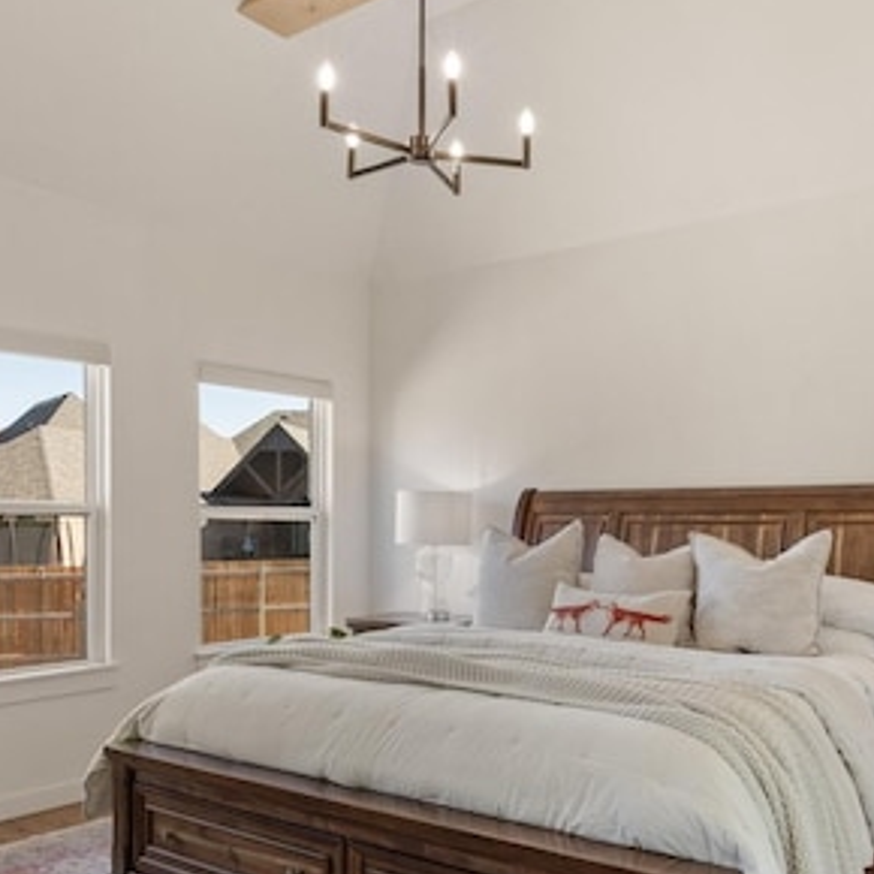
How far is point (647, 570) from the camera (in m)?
3.81
